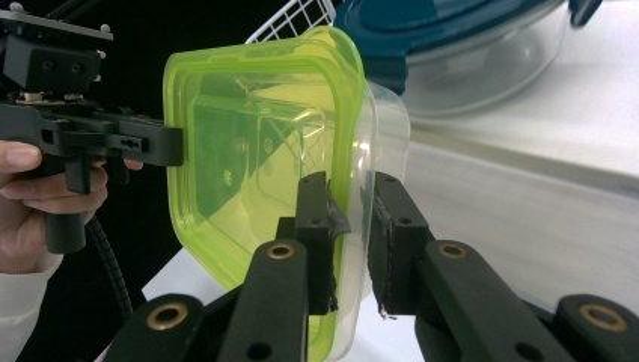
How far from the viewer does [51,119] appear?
0.18 m

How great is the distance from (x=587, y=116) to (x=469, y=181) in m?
0.16

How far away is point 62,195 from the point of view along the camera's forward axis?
8.58 inches

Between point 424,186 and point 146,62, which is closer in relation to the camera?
point 424,186

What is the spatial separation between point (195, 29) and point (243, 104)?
3.661ft

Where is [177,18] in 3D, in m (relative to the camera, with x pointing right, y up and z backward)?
(-0.464, 0.529, -1.065)

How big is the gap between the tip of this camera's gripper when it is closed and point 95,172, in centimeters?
20.6

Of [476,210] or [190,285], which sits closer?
[476,210]

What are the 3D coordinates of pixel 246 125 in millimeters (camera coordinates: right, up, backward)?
(-39, 30, -177)

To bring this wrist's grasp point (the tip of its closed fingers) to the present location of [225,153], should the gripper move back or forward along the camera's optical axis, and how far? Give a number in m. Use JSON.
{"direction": "forward", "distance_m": 0.077}

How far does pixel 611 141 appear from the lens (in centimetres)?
35.5

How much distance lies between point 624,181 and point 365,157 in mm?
374

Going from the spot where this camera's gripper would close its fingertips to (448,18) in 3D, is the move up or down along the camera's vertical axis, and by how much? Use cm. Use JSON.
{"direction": "up", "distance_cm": 9.2}

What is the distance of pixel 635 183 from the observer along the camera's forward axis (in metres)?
0.32

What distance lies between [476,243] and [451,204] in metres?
0.06

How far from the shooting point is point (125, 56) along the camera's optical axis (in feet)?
3.29

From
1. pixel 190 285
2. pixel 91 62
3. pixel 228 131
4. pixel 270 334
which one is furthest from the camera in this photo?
pixel 190 285

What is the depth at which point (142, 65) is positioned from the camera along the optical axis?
1042mm

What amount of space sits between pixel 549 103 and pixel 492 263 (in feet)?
0.78

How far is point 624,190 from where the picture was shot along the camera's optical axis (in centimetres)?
31.7

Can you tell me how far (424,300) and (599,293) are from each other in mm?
304

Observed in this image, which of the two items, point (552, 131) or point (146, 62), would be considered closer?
point (552, 131)

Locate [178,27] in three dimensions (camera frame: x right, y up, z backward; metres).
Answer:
(-0.463, 0.504, -1.075)

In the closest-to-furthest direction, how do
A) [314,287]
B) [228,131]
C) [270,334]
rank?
1. [270,334]
2. [314,287]
3. [228,131]

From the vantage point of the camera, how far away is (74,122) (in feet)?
0.62

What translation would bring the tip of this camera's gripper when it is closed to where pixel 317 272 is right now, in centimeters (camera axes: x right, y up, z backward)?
(-0.9, -1.3, 4.2)

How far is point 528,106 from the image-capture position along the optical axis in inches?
17.06
